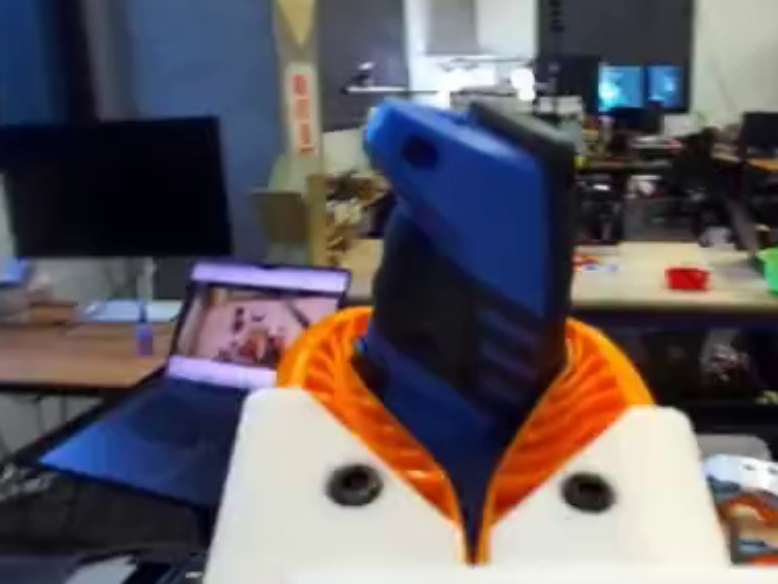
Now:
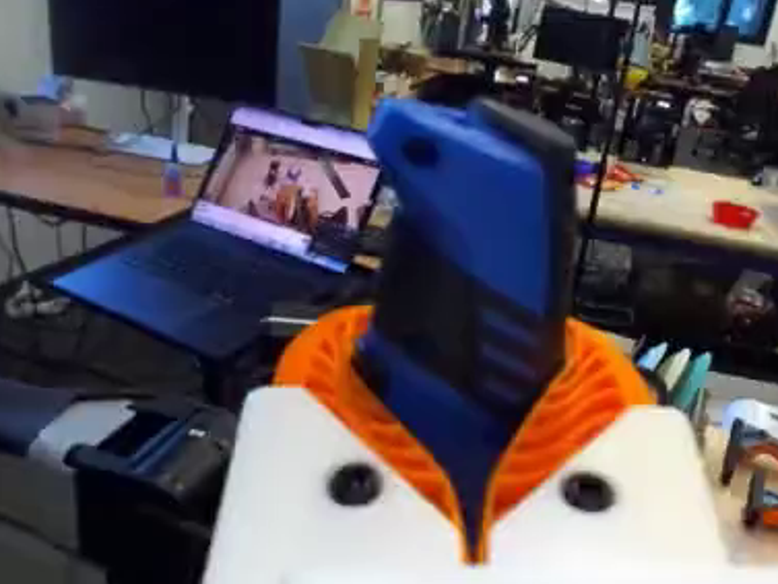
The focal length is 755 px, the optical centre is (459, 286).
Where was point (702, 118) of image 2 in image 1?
[648, 189]
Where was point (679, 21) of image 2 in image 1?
[608, 104]
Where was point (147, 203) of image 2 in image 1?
[123, 366]
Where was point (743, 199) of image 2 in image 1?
[693, 261]
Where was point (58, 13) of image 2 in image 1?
[16, 201]
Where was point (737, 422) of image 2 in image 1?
[711, 478]
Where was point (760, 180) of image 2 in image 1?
[707, 241]
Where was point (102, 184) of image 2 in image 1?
[76, 356]
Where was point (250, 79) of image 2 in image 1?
[205, 233]
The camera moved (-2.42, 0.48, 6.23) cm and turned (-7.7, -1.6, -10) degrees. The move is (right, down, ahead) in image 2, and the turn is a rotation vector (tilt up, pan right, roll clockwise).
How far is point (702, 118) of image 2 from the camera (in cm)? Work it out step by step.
In image 1: (648, 189)
Lens distortion: small
With the camera's turn undone = (648, 189) rotated by (7.7, 1.6, 10) degrees = (699, 121)
Disparity in x = 699 - 702 = -3 px, too small to triangulate
Estimated depth: about 539.8 cm
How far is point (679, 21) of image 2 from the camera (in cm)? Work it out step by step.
In image 1: (608, 104)
Lens distortion: small
With the camera's turn undone = (608, 104) rotated by (7.7, 1.6, 10) degrees = (676, 24)
Disparity in x = 676 - 679 = -3 px, too small to triangulate
Estimated depth: about 580.8 cm
